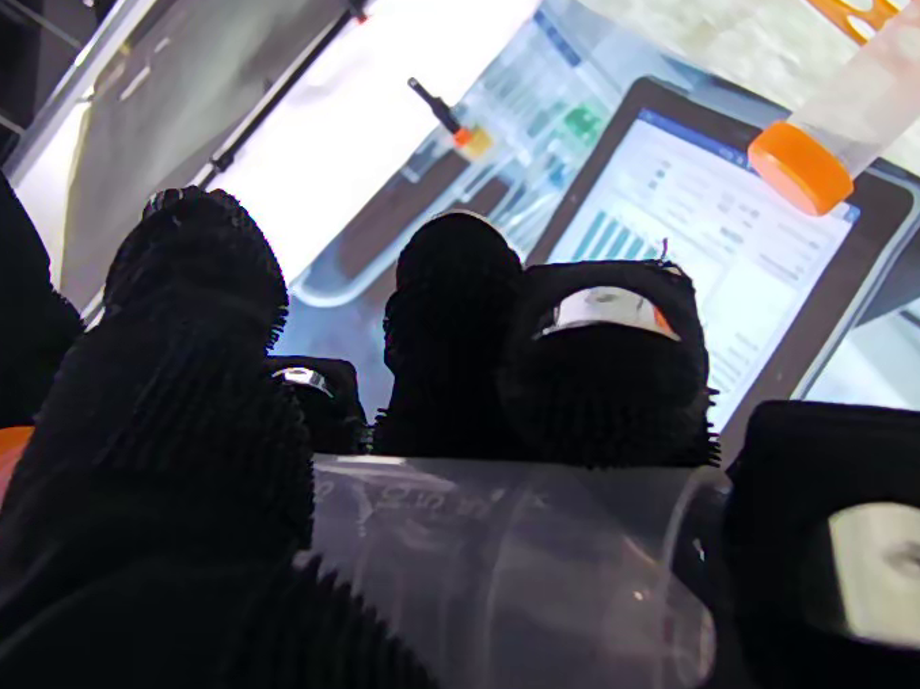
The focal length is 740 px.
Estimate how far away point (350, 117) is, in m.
1.300
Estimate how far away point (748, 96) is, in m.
0.844
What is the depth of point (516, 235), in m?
0.975
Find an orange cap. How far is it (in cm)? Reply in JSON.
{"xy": [795, 163], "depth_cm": 24.0}
